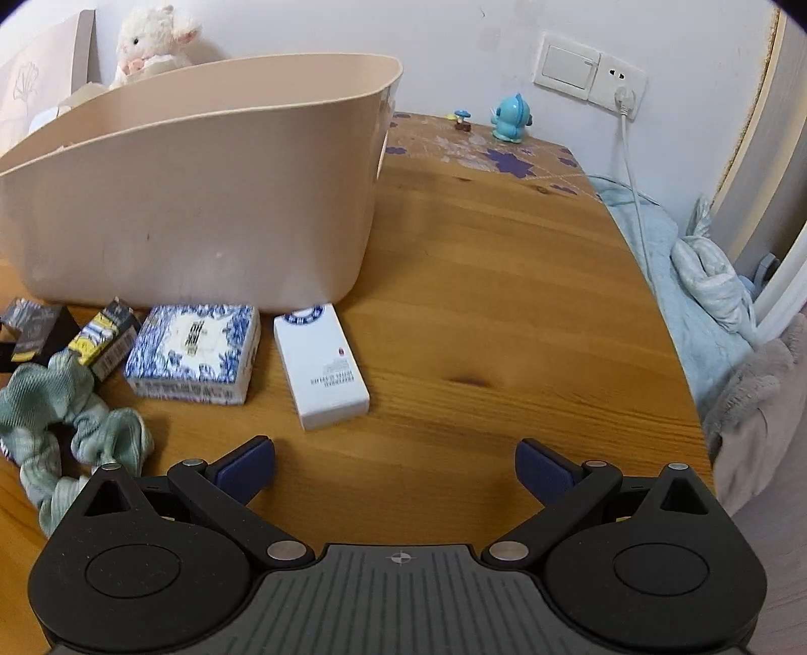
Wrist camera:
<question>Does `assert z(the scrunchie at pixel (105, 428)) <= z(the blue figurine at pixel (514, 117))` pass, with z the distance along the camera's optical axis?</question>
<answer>yes</answer>
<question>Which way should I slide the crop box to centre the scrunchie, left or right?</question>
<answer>left</answer>
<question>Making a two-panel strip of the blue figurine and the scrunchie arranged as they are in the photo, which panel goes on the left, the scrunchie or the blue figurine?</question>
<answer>the scrunchie</answer>
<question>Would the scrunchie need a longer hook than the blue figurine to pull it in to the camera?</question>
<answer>no</answer>
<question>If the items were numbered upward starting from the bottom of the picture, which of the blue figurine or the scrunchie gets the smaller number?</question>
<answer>the scrunchie</answer>
